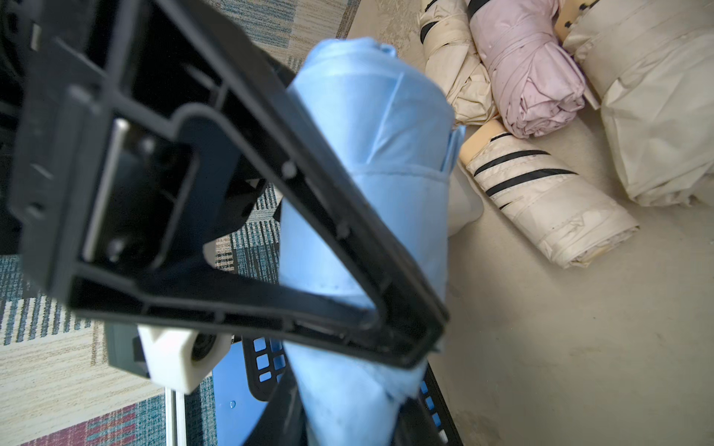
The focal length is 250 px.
measured depth of the umbrella seen at 367,154 ... 6.1 cm
the spot at pixel 452,66 camera distance ... 27.7 cm
further back: the spot at pixel 540,59 or the spot at pixel 573,300 ... The spot at pixel 573,300
the spot at pixel 478,111 distance from lens ... 27.2 cm
distance between the umbrella seen at 367,154 and the spot at pixel 634,60 ... 23.3 cm
depth reading for the spot at pixel 557,244 ... 20.7 cm
the spot at pixel 597,102 range from camera ... 20.5 cm
